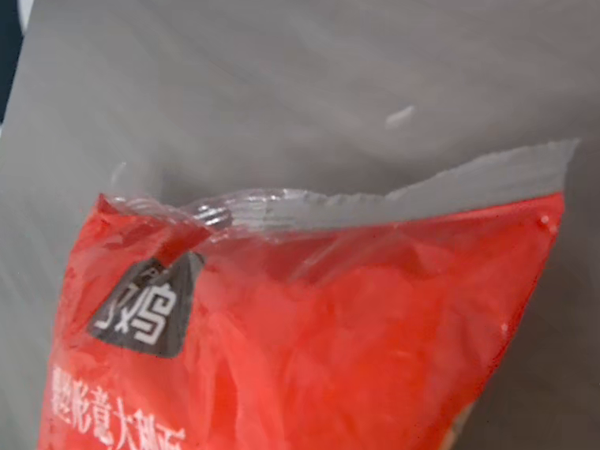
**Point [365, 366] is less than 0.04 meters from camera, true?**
No.

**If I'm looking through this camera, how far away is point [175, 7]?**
0.229 meters.

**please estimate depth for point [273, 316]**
0.097 meters.

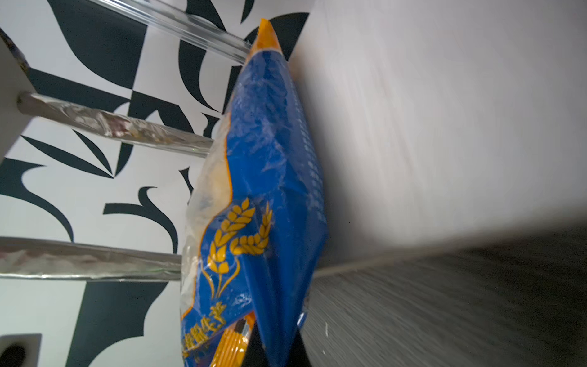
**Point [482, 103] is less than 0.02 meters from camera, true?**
No.

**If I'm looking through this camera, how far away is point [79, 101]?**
0.361 meters.

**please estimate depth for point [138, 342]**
0.383 meters.

